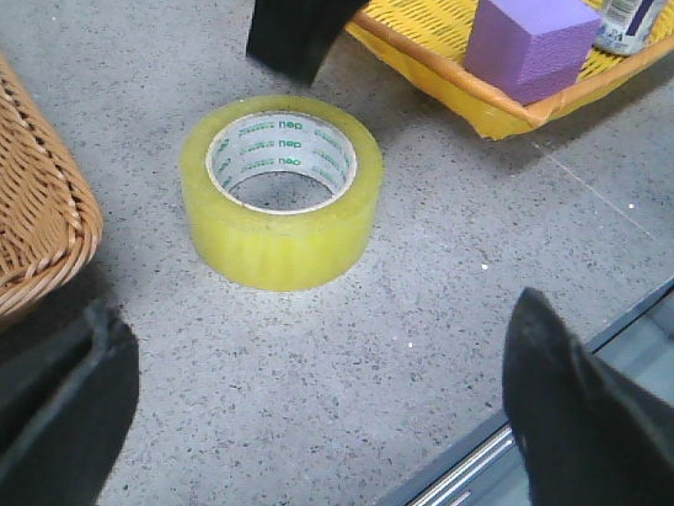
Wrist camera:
estimated 3D distance, the spot at (x=454, y=463) to the purple block seen at (x=531, y=35) = 26.1 centimetres
front-most of the spot at (x=5, y=235), the spot at (x=491, y=26) = the spot at (x=5, y=235)
the spot at (x=402, y=1) camera distance = 51.3 centimetres
depth at the spot at (x=174, y=249) = 34.4 centimetres
est. distance the spot at (x=174, y=249) to the spot at (x=454, y=308) = 16.1 centimetres
